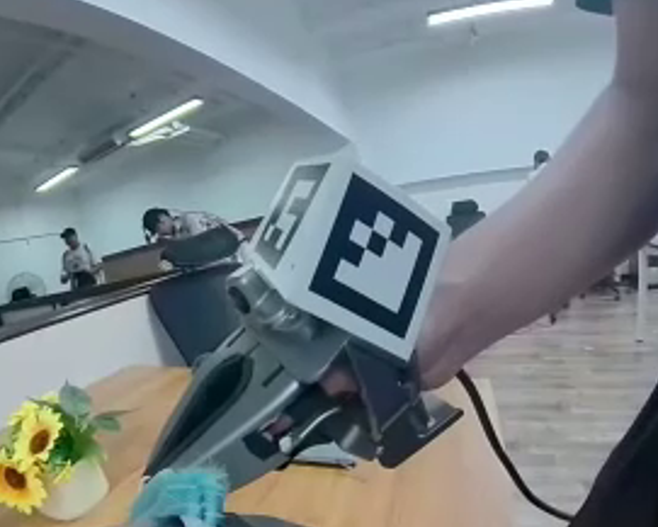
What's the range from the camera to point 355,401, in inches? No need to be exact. 7 in.
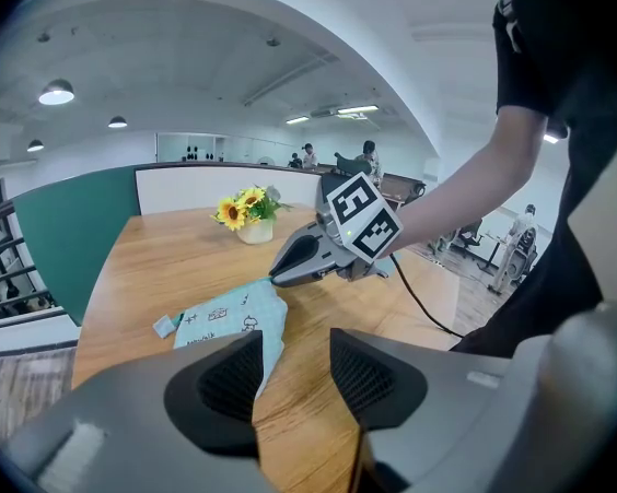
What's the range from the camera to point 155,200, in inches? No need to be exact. 22 in.
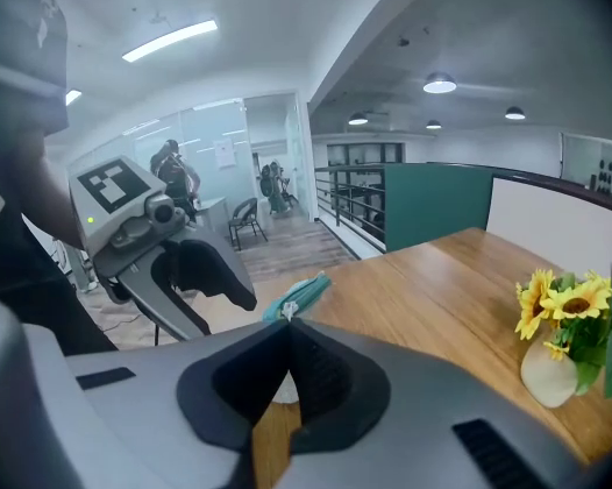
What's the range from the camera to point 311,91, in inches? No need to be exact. 87 in.
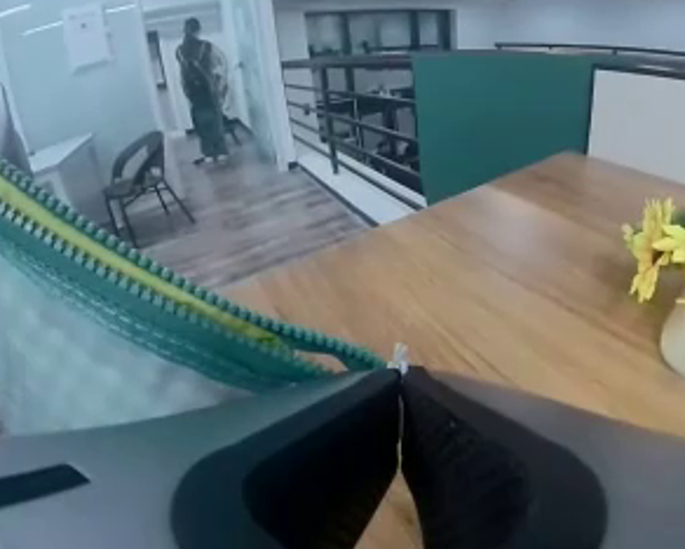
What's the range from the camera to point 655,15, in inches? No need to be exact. 113 in.
